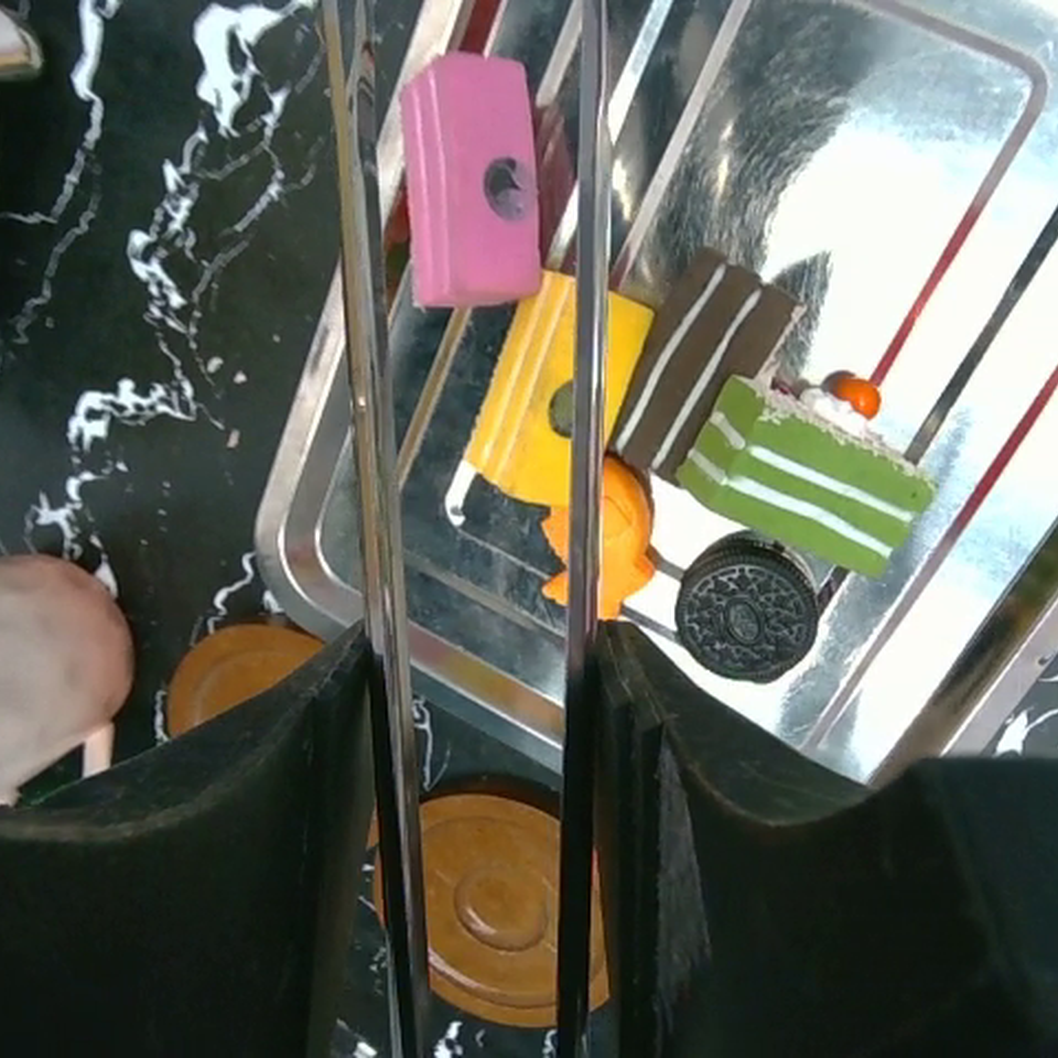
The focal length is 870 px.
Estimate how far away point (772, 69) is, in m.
0.247
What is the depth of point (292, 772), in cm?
8.6
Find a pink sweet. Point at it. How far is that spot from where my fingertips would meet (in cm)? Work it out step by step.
Where the fingertips would meet: pixel (487, 635), depth ~ 14.9 cm
Pink sweet: pixel (468, 120), depth ~ 23.9 cm
Forward = object depth - fingertip depth = 23.9 - 14.9 = 9.0 cm
Right of the fingertips ~ -1.0 cm
Down from the fingertips ~ -13.2 cm
Distance = sqrt(forward**2 + right**2 + down**2) = sqrt(9.0**2 + (-1.0)**2 + (-13.2)**2) = 16.0 cm
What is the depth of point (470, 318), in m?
0.292
